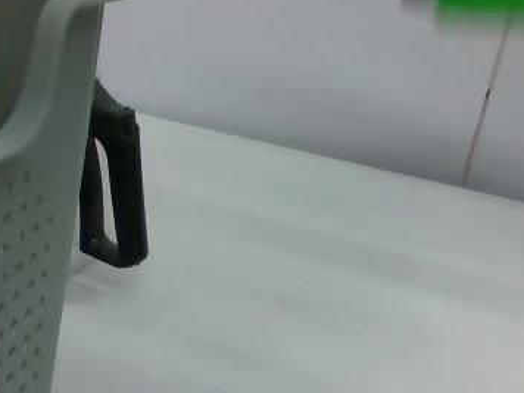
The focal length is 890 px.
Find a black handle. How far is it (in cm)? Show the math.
Location: (115, 128)
Endpoints: (114, 100), (114, 265)
Span in pixels = 265 - 100 = 165 px
Physical span ~ 9.4 cm
Depth = focal length * physical span / span in pixels = 890 * 9.4 / 165 = 50.7 cm
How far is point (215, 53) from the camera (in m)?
0.879
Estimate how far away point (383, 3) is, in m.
0.819
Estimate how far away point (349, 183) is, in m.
0.790
